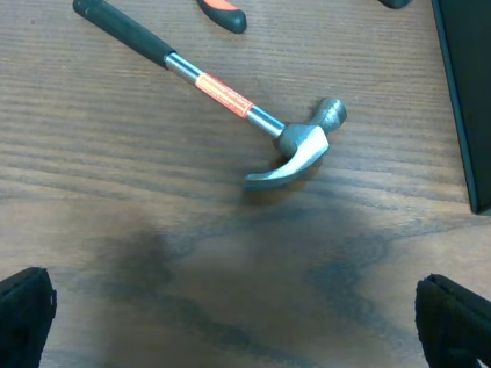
To tow the handle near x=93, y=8 closer to the centre of the photo, which side of it should the rope be tied to, left or right?
Right.

If the image were mistakenly rotated a full 360 degrees, which side of centre would the handle land on, left or right?
Left.

